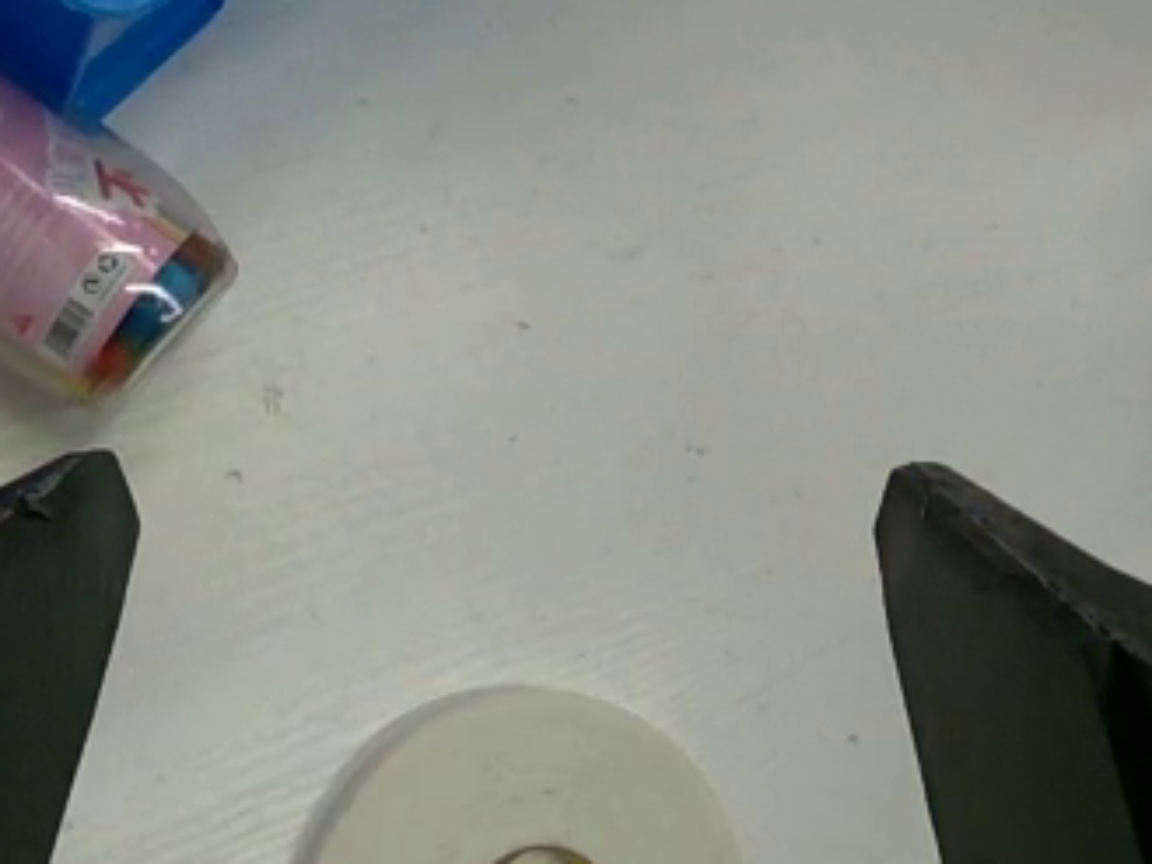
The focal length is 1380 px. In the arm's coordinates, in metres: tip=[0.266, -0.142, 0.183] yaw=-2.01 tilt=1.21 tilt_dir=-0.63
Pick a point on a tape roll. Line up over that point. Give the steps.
Tape roll: pixel (484, 778)
Where the gripper would land: (183, 606)
Gap right in the picture ≈ 0.068 m
Gap up in the picture ≈ -0.035 m
Picture right, in the arm's axes = (cos(yaw), sin(yaw)) = (cos(-2.01), sin(-2.01)) = (-0.425, -0.905)
Picture up, in the arm's axes = (-sin(yaw), cos(yaw)) = (0.905, -0.425)
Move = gap right × picture right + gap up × picture up = 0.068 × (-0.425, -0.905) + (-0.035) × (0.905, -0.425) = (-0.061, -0.047) m
Target = tip + move = (0.266, -0.142) + (-0.061, -0.047) = (0.205, -0.189) m
Length of the move = √((-0.061)² + (-0.047)²) = 0.077 m
Lined up already (within 0.02 m)? 0.077 ≥ 0.02, so no
